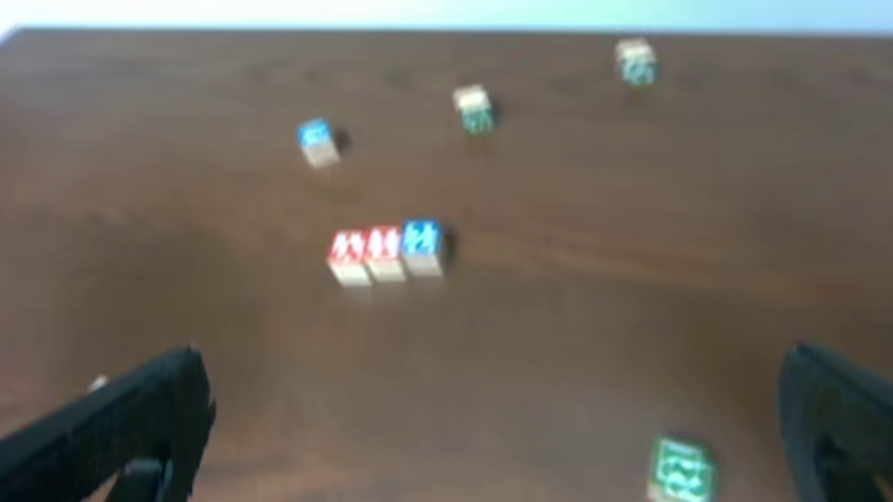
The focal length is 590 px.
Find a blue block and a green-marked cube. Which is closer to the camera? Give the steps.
Blue block: pixel (315, 134), depth ≈ 59.2 cm
Green-marked cube: pixel (674, 457), depth ≈ 34.3 cm
Comparison: 34.3 < 59.2
Answer: green-marked cube
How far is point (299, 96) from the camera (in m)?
0.693
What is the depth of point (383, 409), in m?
0.419
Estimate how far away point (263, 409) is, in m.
0.432
